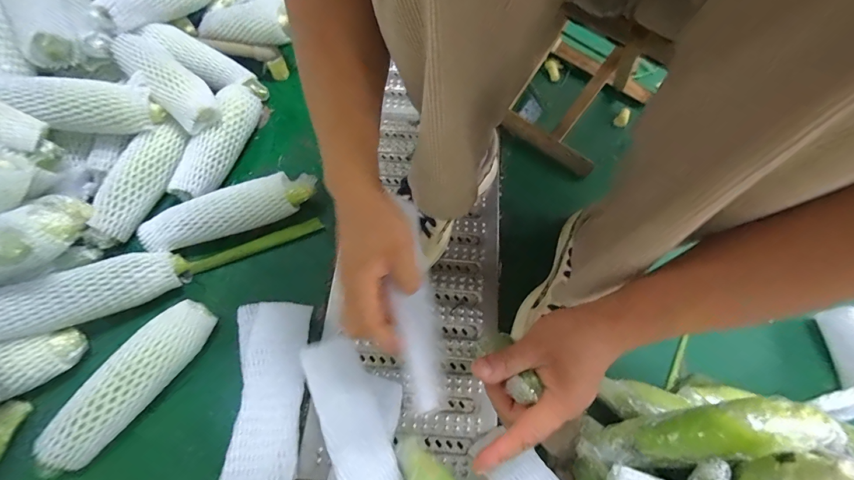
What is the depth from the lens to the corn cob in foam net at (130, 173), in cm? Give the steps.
Edges: (177, 123), (93, 242)
Physical span across the line of sight ≈ 22.3 cm
Span in the image = √((177 − 93)² + (242 − 123)²) = 146 px
Focal length ≈ 360 px
Distance from the camera = focal length × physical span ÷ span in the image = 360 × 22.3 ÷ 146 = 55.0 cm
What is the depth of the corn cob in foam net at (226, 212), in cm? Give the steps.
Edges: (138, 238), (315, 186)
Physical span across the line of sight ≈ 27.8 cm
Span in the image = √((315 − 138)² + (238 − 186)²) = 184 px
Distance from the camera = focal length × physical span ÷ span in the image = 360 × 27.8 ÷ 184 = 54.4 cm
